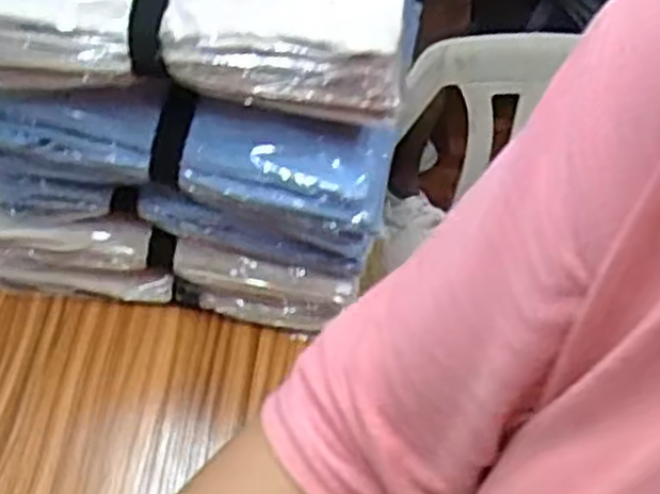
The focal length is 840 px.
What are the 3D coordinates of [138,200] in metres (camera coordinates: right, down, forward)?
(-0.124, -0.030, 0.530)

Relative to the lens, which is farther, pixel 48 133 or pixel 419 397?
pixel 48 133

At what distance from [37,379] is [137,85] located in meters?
0.224

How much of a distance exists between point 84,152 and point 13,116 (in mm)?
47

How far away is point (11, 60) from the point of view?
0.431m

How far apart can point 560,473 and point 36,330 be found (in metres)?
0.417

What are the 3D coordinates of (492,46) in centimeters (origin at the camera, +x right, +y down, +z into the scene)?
(18.4, -23.2, 98.1)

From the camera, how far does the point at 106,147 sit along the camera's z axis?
1.590 ft

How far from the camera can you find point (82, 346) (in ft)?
1.881

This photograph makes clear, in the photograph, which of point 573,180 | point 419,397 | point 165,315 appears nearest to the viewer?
point 573,180

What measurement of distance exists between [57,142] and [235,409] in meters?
0.212

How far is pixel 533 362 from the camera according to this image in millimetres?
268

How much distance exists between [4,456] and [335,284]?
23.7cm

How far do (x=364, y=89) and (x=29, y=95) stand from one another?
0.188 meters

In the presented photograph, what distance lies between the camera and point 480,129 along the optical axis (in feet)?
3.436

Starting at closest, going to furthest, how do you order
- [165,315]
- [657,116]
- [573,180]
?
1. [657,116]
2. [573,180]
3. [165,315]

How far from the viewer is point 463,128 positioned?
104.0cm

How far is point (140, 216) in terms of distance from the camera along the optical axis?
0.540 meters

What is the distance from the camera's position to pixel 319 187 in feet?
1.560

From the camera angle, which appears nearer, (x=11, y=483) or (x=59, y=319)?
(x=11, y=483)

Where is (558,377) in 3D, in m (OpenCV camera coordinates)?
(0.068, 0.039, 0.264)

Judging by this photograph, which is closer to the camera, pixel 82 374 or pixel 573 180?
pixel 573 180

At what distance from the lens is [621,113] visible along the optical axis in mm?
232
